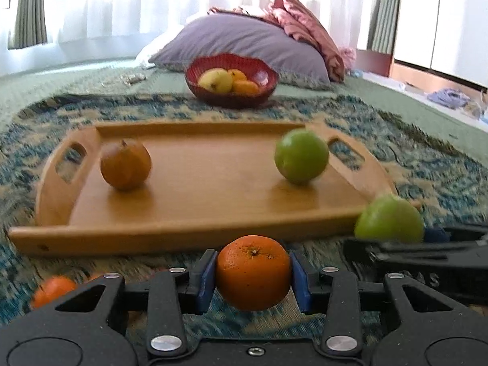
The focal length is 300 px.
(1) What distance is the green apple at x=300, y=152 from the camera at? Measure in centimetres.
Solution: 29.8 centimetres.
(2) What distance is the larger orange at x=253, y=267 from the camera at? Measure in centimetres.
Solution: 12.2 centimetres.
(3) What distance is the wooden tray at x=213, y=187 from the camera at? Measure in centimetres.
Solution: 30.3 centimetres.
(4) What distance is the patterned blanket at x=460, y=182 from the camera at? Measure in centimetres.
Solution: 39.7 centimetres.
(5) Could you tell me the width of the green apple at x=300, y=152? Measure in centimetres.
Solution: 5.4 centimetres.
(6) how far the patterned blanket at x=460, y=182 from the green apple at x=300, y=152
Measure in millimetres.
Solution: 301 millimetres.
